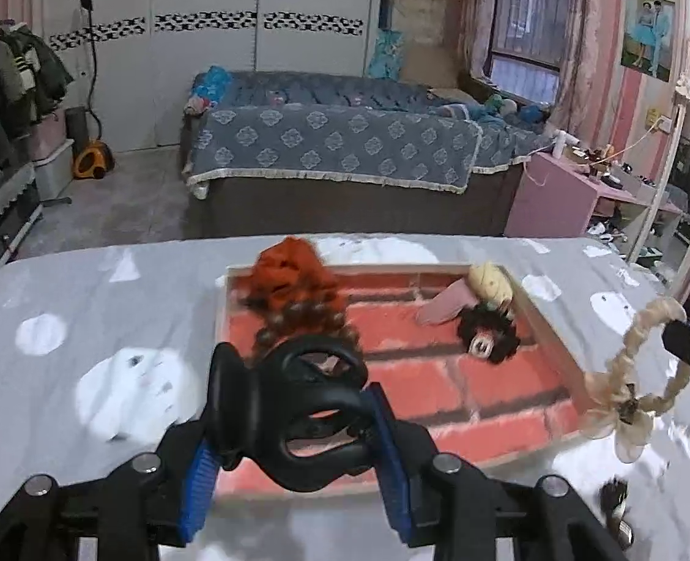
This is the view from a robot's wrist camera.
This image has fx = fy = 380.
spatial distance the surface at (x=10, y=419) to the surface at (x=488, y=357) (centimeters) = 45.1
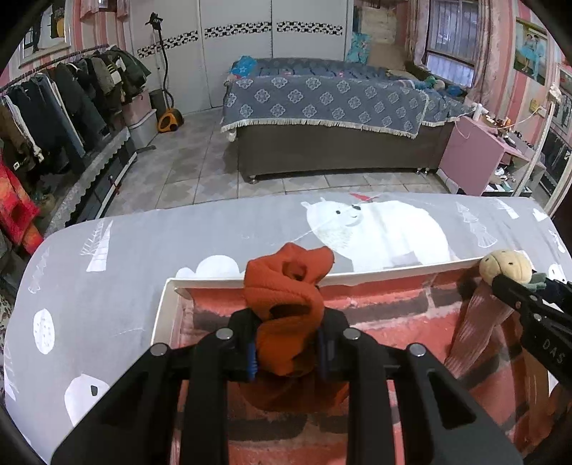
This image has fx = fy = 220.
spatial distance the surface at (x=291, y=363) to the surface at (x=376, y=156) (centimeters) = 162.2
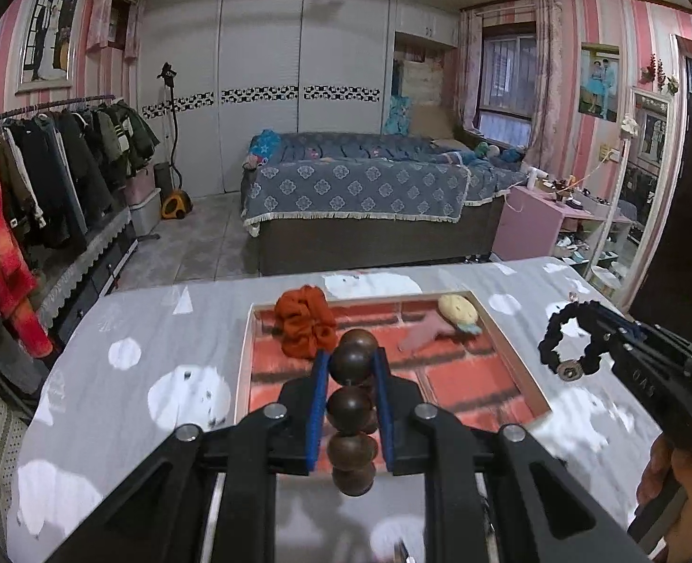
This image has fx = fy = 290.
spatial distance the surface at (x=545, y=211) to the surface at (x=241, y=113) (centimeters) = 313.2
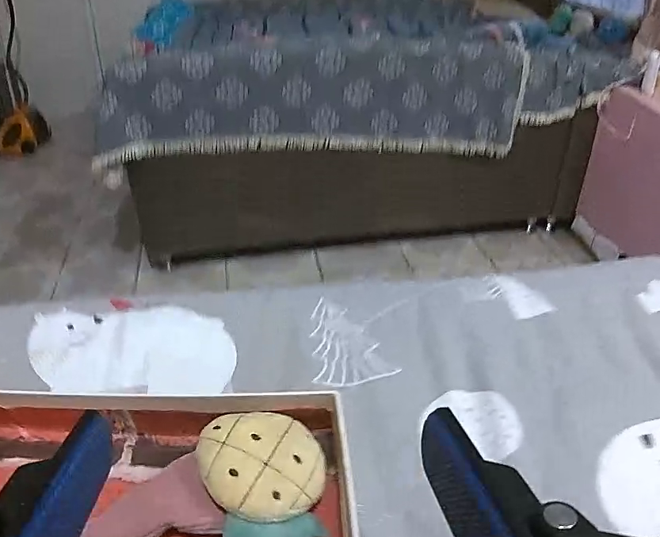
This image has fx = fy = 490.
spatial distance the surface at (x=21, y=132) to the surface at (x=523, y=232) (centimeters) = 281.1
